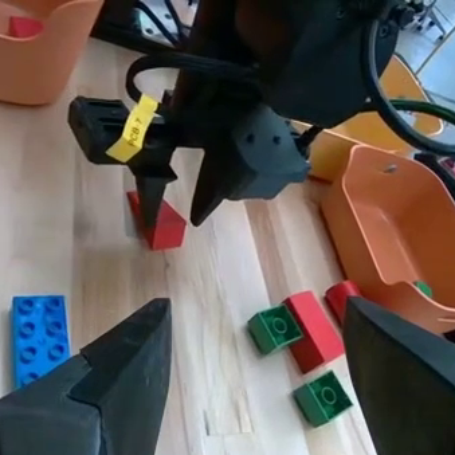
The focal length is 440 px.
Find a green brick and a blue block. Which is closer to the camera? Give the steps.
Green brick: at (321, 397), depth ≈ 33.4 cm
Blue block: at (38, 313), depth ≈ 27.6 cm
Depths: 27.6 < 33.4
Closer to the camera: blue block
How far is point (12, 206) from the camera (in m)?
0.336
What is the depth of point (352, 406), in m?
0.341
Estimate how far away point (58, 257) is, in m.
0.328
